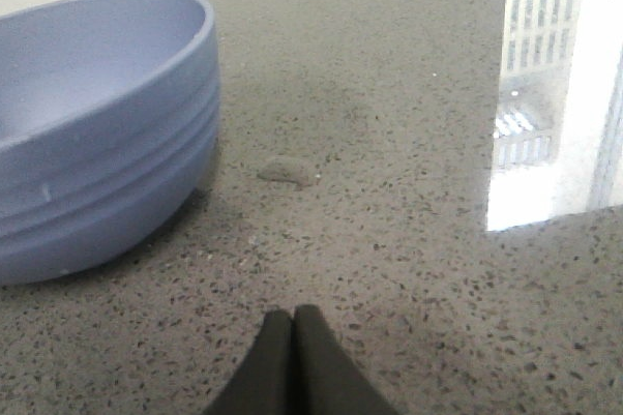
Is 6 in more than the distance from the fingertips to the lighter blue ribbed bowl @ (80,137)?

Yes.

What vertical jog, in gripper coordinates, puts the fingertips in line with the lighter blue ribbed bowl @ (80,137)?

Up by 1.7 in.

